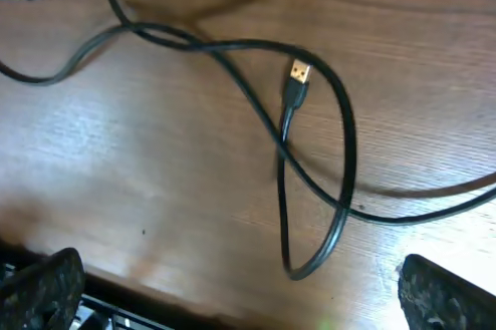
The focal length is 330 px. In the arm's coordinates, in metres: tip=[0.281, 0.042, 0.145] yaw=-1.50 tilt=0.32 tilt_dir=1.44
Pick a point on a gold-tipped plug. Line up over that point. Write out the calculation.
Gold-tipped plug: pixel (299, 74)
Where the gripper would land: (312, 125)
Offset right in the picture ~ -0.008 m
Offset up in the picture ~ 0.037 m
Picture right, in the arm's axes = (cos(yaw), sin(yaw)) = (cos(-1.50), sin(-1.50)) = (0.071, -0.997)
Picture up, in the arm's axes = (-sin(yaw), cos(yaw)) = (0.997, 0.071)
Move = offset right * picture right + offset up * picture up = -0.008 * (0.071, -0.997) + 0.037 * (0.997, 0.071) = (0.036, 0.011) m
Target = tip + move = (0.281, 0.042) + (0.036, 0.011) = (0.317, 0.053) m
Length of the move = sqrt(0.036**2 + 0.011**2) = 0.038 m
Lined up already (within 0.02 m)? 0.038 >= 0.02, so no
